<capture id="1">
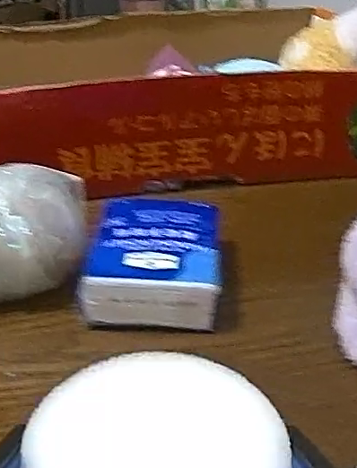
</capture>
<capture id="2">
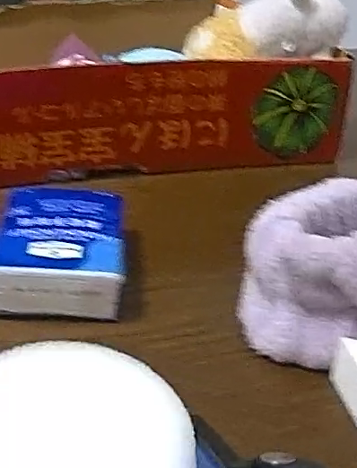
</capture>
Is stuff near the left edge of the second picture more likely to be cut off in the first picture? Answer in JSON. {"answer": "no"}
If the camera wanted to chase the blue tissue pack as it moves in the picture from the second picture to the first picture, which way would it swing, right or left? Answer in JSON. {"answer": "right"}
